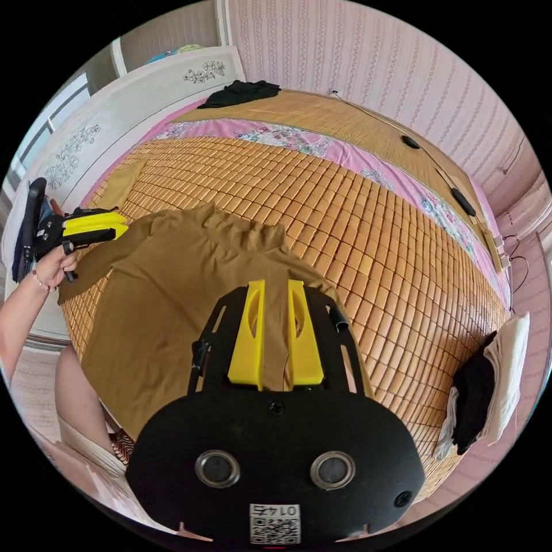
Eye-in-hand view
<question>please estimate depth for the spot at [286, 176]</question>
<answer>about 31.9 cm</answer>
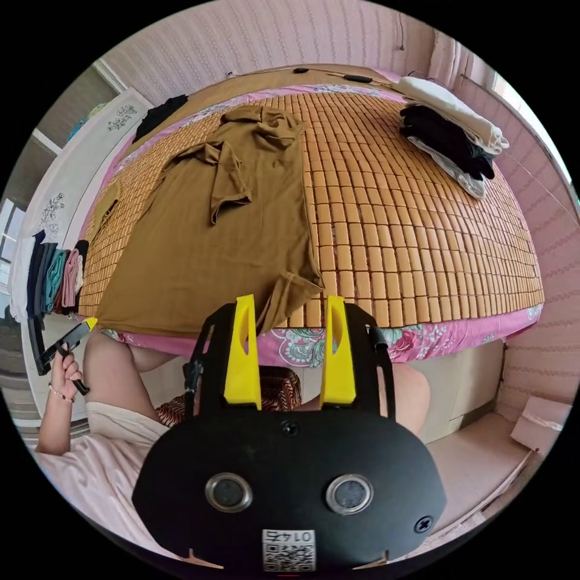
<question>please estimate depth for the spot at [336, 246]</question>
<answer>about 23.4 cm</answer>
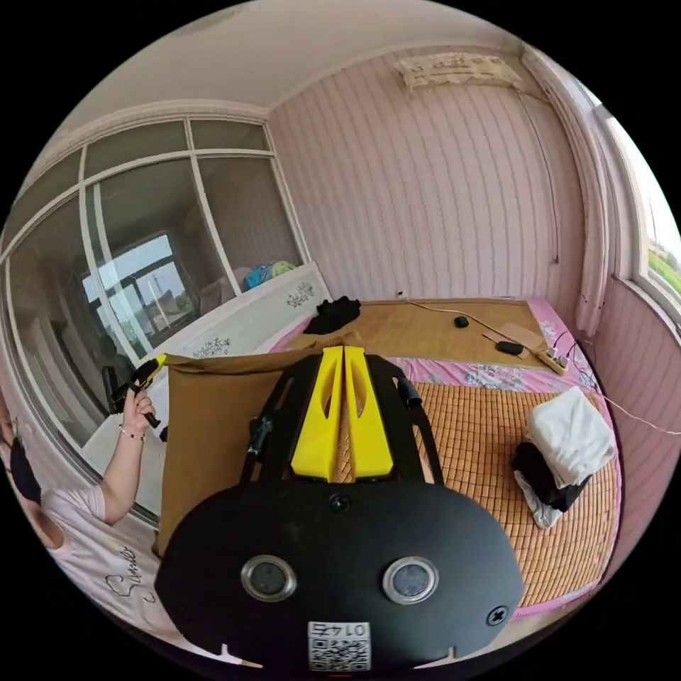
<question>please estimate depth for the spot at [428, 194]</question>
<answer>about 117.4 cm</answer>
